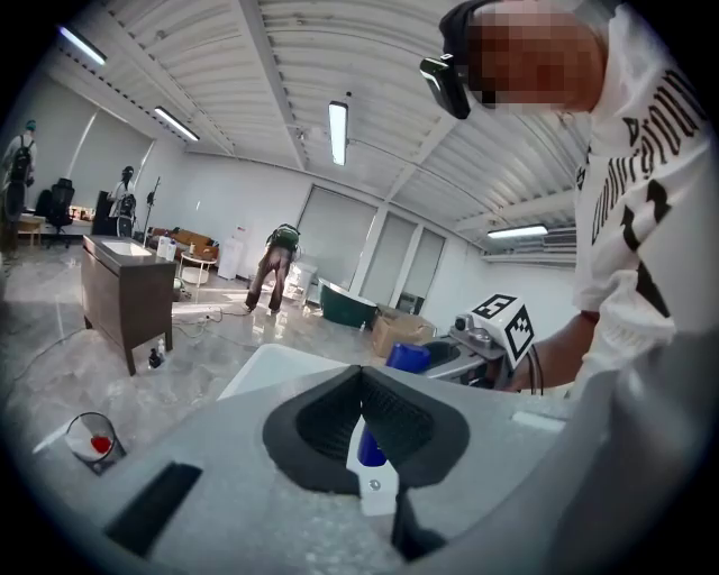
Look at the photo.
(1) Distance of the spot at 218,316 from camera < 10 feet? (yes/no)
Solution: Yes.
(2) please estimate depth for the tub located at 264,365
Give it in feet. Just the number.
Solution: 2.3
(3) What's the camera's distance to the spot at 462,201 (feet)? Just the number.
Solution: 8.9
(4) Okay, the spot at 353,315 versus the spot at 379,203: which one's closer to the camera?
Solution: spot at 353,315
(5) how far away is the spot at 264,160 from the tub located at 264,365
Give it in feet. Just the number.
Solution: 14.1
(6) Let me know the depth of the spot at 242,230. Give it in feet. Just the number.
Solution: 10.1
